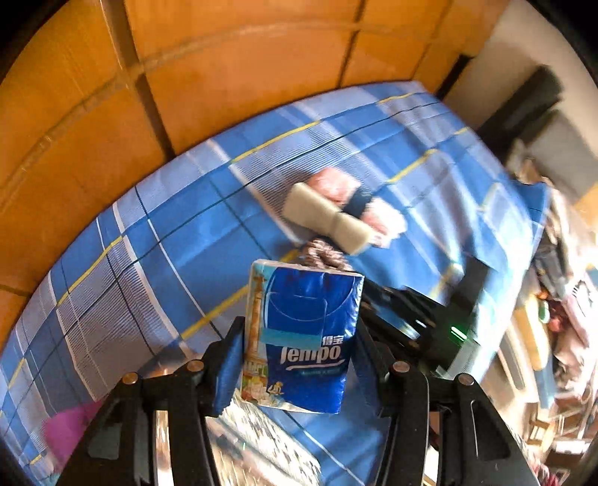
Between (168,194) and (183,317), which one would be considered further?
(168,194)

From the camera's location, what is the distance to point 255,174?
0.290m

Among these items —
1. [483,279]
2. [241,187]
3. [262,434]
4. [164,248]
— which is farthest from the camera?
[241,187]

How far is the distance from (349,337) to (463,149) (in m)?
0.568

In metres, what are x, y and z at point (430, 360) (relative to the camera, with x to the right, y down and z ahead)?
(0.104, 0.077, 0.145)

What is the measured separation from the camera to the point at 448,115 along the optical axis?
43.7 centimetres

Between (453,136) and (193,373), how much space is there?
0.637 meters

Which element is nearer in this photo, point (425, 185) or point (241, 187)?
point (241, 187)

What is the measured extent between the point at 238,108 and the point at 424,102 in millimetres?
479

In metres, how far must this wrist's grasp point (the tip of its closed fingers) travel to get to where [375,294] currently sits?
0.138

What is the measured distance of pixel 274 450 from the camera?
0.192 metres

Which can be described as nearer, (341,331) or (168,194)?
(341,331)

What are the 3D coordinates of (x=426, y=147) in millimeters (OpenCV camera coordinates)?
(252, -222, 355)

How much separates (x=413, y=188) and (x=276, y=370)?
346 mm

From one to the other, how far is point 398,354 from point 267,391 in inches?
5.00

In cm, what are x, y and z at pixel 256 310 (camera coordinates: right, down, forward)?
(-1.8, 2.1, 9.9)

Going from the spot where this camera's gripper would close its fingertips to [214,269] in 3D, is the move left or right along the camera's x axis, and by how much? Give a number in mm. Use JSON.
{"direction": "left", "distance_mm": 92}

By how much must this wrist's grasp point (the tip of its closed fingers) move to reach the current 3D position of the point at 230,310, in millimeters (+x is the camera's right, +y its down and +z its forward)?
(-71, 18, 107)

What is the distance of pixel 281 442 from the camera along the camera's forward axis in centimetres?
19.6

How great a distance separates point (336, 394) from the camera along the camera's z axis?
0.311 ft

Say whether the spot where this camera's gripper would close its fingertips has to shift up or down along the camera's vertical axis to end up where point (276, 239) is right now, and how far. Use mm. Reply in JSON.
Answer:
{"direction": "up", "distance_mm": 61}

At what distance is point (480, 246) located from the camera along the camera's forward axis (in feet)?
1.013

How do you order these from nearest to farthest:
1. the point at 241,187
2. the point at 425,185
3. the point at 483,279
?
the point at 483,279
the point at 241,187
the point at 425,185

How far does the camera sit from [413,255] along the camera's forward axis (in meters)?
0.289

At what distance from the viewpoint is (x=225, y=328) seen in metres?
0.230

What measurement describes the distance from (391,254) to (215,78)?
341 millimetres

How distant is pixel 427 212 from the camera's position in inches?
12.41
